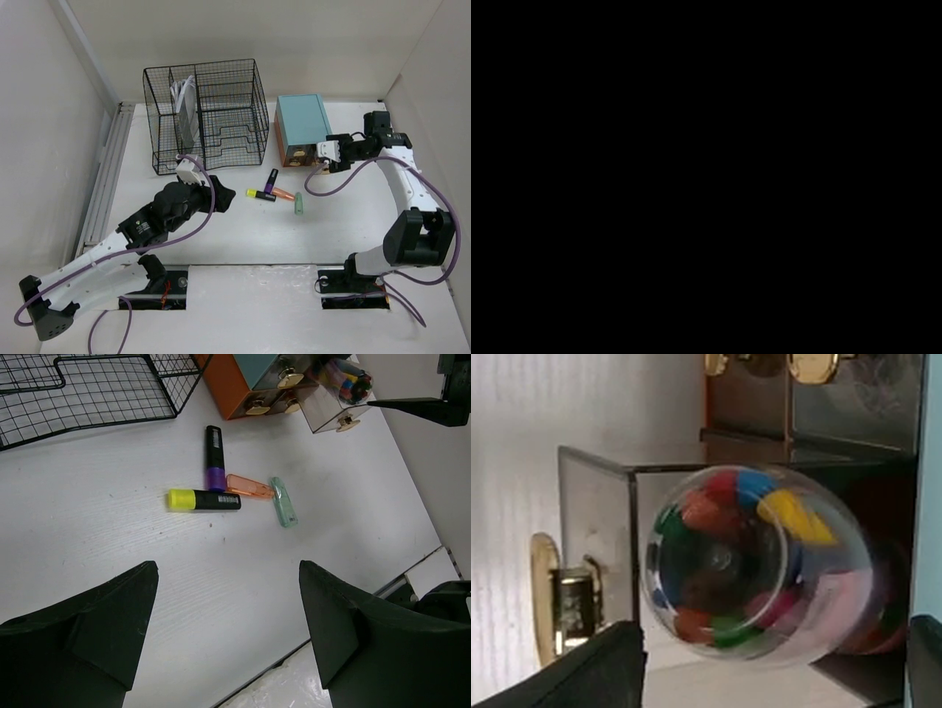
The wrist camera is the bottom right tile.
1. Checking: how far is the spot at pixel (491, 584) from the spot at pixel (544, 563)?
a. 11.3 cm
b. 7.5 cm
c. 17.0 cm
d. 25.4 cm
a.
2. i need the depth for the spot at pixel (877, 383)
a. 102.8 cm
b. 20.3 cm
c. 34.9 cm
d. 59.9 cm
b.
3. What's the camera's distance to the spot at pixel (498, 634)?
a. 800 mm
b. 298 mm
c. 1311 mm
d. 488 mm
b.
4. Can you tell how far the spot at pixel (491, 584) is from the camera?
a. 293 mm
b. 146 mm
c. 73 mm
a.
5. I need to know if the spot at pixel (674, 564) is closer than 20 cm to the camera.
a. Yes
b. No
a.
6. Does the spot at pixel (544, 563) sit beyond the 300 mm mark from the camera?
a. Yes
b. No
b.
